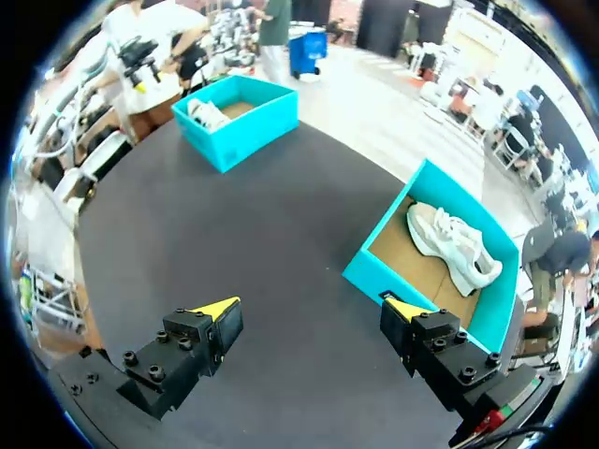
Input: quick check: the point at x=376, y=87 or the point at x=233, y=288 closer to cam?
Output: The closer one is the point at x=233, y=288.
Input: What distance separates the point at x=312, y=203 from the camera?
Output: Somewhere near 467 mm.
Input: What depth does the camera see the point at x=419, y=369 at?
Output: The point at x=419, y=369 sits about 59 mm away.
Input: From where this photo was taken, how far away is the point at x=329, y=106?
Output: Approximately 2116 mm.
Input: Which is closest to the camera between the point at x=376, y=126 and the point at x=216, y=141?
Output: The point at x=216, y=141, it seems.
